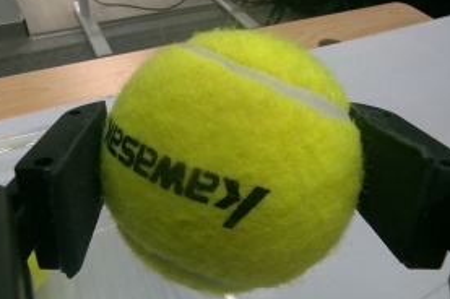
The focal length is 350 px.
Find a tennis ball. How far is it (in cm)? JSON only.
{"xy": [233, 168], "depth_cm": 7.8}
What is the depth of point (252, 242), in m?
0.083
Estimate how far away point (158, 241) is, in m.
0.089
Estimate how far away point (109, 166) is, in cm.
9.4
